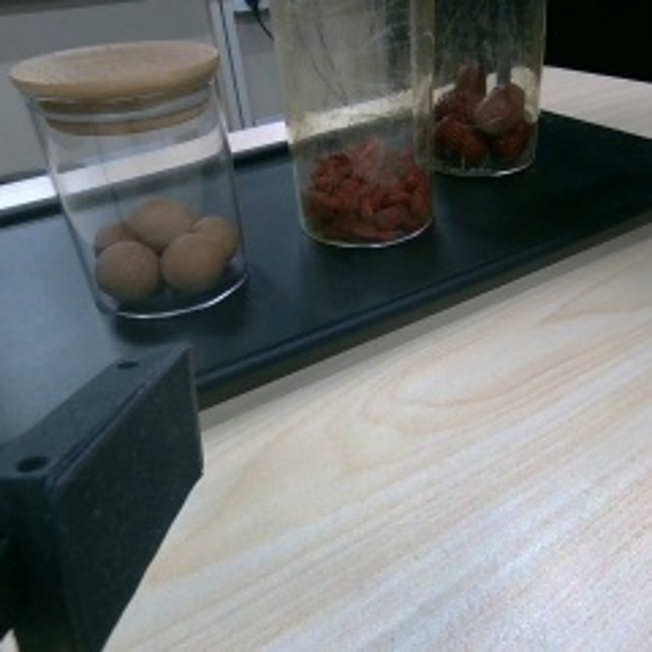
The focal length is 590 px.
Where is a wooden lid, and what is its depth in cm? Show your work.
Location: (101, 74)
Edges: (15, 81), (217, 61)
Span in pixels = √((217 − 15)² + (81 − 61)²) = 203 px
Physical span ≈ 6.2 cm
Depth = focal length × physical span ÷ span in pixels = 590 × 6.2 ÷ 203 = 18.0 cm
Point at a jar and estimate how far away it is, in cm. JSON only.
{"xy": [123, 101], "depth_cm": 18.1}
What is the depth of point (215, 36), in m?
1.485
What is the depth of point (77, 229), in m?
0.211
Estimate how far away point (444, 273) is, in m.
0.247
